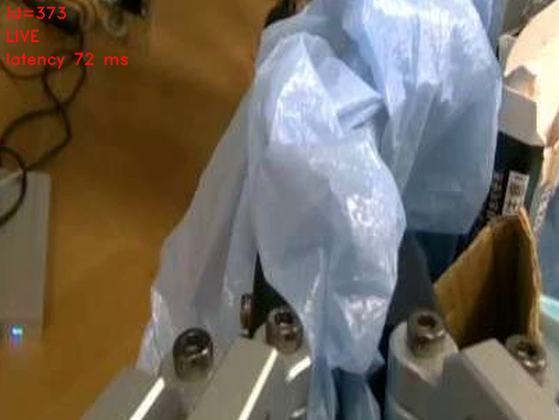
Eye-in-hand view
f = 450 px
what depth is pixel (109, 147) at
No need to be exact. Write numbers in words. One hundred eight centimetres
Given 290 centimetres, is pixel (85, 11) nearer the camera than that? Yes
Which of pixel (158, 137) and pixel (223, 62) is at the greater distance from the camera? Pixel (223, 62)
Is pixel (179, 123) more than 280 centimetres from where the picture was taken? No
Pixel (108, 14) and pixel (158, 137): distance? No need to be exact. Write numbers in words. Thirty-one centimetres
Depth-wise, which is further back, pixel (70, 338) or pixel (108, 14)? Pixel (108, 14)
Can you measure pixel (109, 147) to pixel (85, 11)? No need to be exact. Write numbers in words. Thirty-eight centimetres
